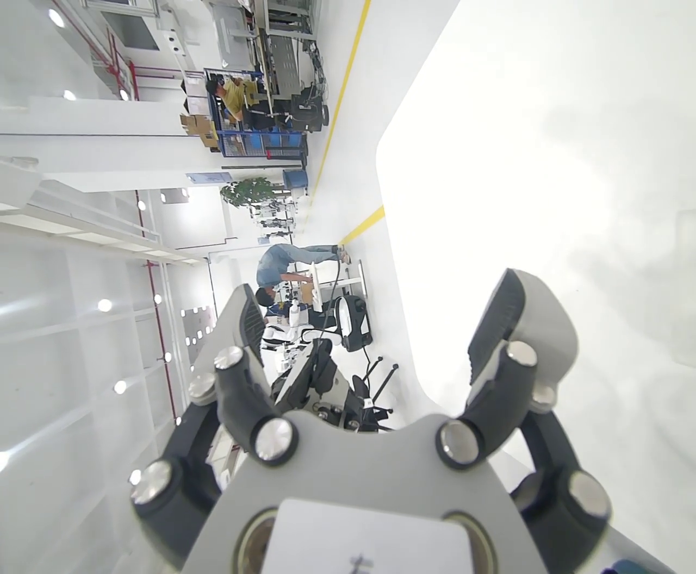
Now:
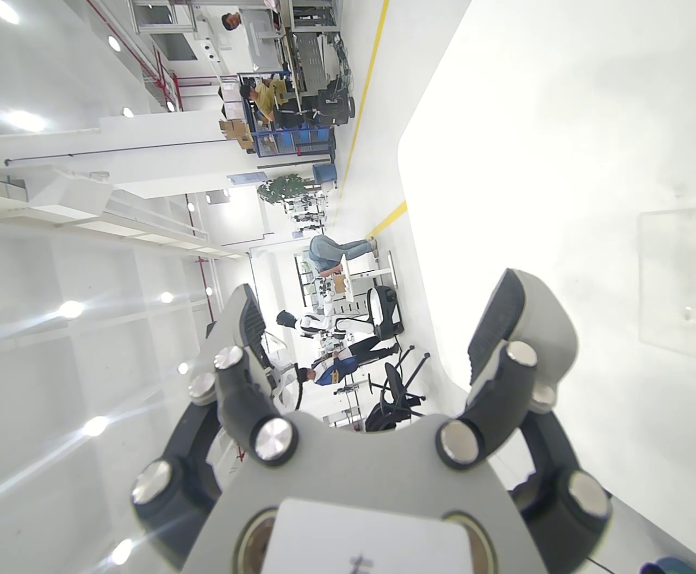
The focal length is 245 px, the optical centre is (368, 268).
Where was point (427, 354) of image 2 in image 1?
[396, 365]
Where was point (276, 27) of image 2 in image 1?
[249, 27]
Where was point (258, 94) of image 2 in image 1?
[226, 91]
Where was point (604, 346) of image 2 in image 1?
[607, 361]
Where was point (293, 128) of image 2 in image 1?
[263, 130]
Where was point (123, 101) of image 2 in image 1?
[65, 83]
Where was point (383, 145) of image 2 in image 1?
[357, 155]
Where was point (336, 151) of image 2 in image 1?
[308, 158]
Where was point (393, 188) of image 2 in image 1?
[365, 197]
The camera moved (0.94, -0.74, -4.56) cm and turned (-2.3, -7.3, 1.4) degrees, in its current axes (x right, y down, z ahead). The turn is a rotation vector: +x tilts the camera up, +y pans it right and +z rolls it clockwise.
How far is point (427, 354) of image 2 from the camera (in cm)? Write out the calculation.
Same point in image 1: (396, 365)
Lens distortion: small
With the camera's turn undone = (396, 365) rotated by (2.3, 7.3, -1.4) degrees = (430, 355)
Shift in x = 430 - 427 = 3 px, too small to triangulate
Depth by eye ≈ 245.1 cm
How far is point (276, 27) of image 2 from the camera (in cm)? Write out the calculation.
Same point in image 1: (249, 27)
Lens distortion: small
With the camera's turn undone = (249, 27) rotated by (2.3, 7.3, -1.4) degrees = (276, 23)
Shift in y = 23 - 27 = -4 px, too small to triangulate
Depth by eye ≈ 311.0 cm
